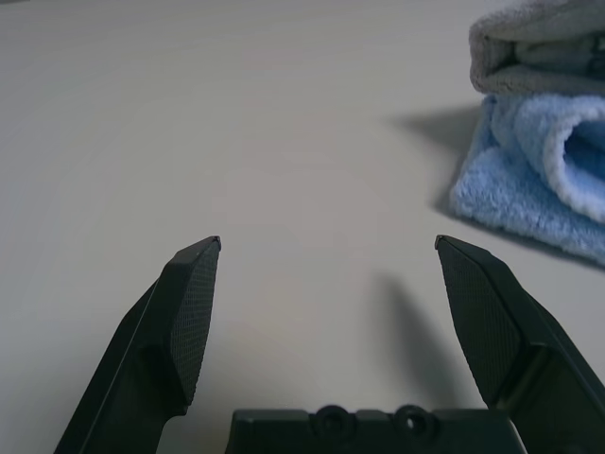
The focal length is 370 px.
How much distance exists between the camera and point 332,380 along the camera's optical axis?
13.6 cm

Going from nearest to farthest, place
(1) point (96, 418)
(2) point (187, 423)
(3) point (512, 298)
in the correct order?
(1) point (96, 418)
(3) point (512, 298)
(2) point (187, 423)

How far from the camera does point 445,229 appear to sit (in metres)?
0.19

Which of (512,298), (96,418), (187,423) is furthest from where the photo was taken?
(187,423)

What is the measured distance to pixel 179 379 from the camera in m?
0.09

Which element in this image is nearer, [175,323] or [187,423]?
[175,323]

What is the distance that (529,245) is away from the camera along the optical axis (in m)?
0.18

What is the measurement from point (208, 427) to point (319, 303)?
6.4 centimetres

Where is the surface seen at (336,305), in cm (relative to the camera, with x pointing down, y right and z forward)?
(3.4, 1.7, 16.1)

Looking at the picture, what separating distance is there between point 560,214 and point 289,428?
0.16 m

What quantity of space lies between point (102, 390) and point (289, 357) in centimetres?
8.5

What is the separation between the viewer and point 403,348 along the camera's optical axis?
144 millimetres

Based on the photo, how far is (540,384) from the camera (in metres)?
0.08

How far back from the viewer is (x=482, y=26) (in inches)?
7.58

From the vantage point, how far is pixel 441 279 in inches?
6.61

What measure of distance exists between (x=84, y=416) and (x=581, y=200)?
18.2cm

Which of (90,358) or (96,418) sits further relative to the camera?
(90,358)

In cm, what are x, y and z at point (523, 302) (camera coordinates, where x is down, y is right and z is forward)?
(1.8, 5.3, 8.6)

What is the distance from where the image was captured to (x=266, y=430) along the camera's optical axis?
0.06 m

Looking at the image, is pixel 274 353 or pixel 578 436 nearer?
pixel 578 436

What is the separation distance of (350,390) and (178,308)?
7.7 cm

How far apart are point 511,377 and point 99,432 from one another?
0.275 ft

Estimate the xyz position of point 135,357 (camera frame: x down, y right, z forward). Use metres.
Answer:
(0.027, -0.033, 0.075)
